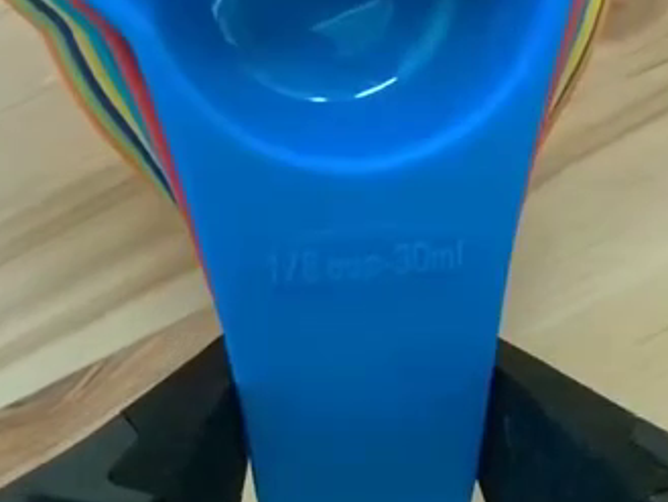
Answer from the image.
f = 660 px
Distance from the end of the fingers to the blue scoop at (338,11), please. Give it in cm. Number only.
5.7
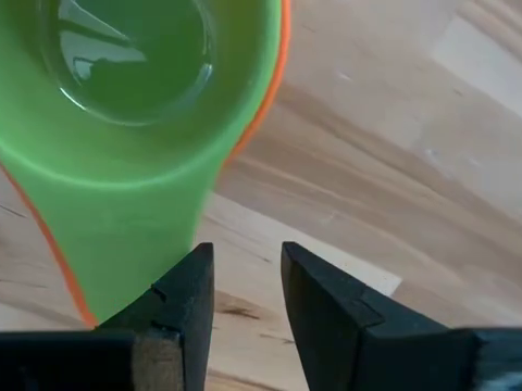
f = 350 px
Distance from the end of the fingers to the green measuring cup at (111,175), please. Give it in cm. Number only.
4.9
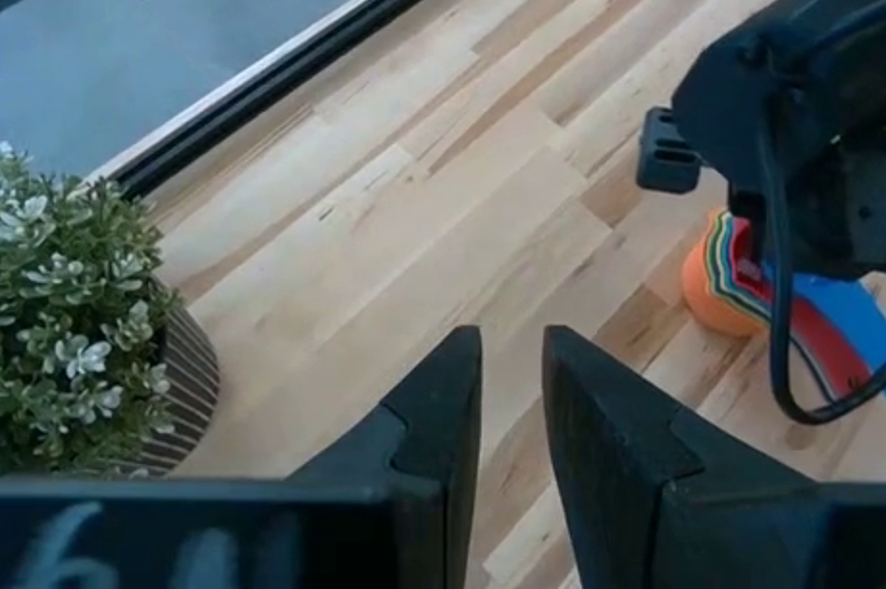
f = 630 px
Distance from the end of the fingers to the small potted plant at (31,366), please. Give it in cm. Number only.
23.1
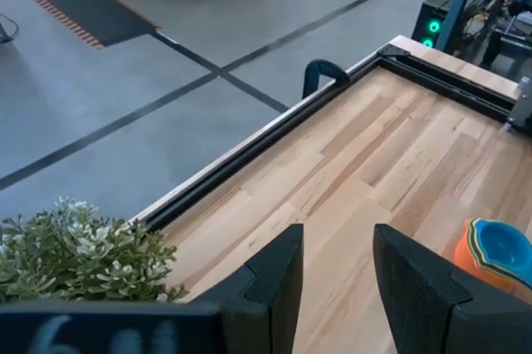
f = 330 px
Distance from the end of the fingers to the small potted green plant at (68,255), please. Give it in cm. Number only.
18.4
